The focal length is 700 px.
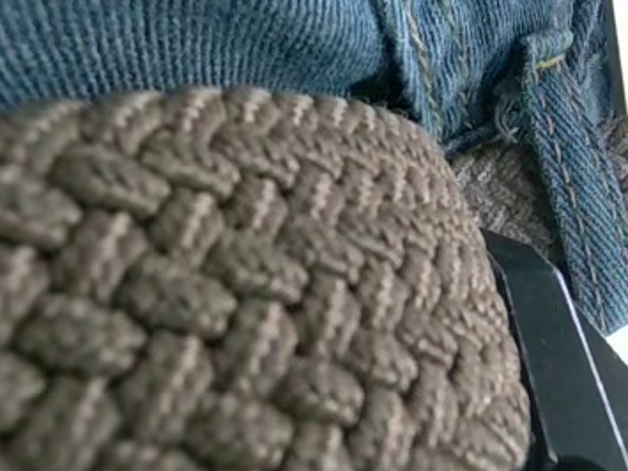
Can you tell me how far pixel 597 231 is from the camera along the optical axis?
0.295 ft

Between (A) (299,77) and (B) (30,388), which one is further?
(A) (299,77)

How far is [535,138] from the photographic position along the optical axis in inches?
3.61

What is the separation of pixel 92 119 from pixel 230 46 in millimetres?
21

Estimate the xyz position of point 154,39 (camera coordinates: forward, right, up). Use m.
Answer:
(0.068, -0.015, 0.019)

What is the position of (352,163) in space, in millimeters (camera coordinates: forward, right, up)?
(60, 3, 6)

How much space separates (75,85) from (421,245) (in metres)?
0.036

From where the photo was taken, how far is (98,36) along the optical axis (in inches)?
2.60

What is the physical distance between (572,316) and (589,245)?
23 millimetres

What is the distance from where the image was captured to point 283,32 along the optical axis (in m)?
0.072

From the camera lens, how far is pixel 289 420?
50 mm

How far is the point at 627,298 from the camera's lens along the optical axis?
0.089 meters

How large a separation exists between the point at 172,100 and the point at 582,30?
7.9 cm

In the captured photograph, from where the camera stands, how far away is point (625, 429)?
2.40 inches

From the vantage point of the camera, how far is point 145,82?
0.069 meters

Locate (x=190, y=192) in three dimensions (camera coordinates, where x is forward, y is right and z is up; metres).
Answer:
(0.054, -0.009, 0.003)

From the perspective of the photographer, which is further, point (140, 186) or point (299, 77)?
point (299, 77)

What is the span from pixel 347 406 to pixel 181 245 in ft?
0.056

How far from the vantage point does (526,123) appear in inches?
3.69

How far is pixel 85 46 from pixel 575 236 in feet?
0.206
